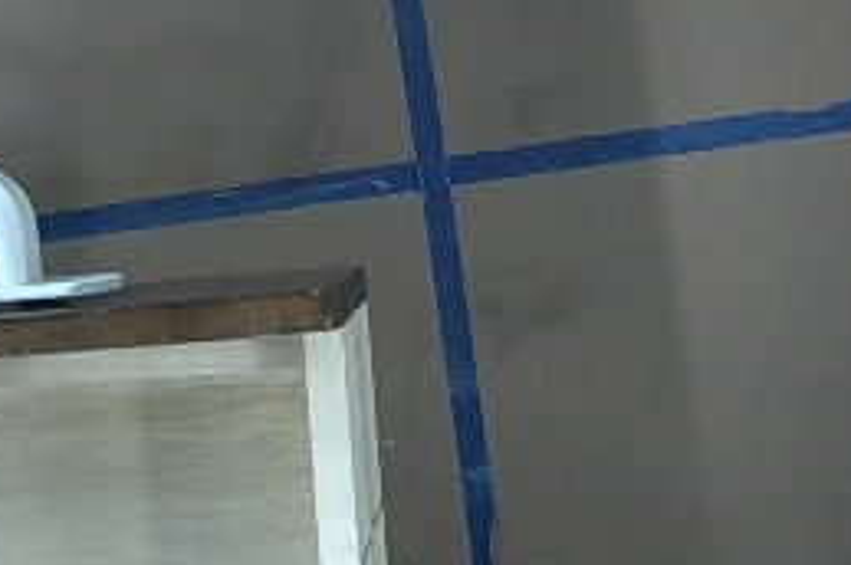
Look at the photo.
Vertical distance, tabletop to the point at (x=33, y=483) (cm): 13
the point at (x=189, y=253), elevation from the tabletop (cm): 0
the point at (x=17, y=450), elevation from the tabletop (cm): 12
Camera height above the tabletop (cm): 50
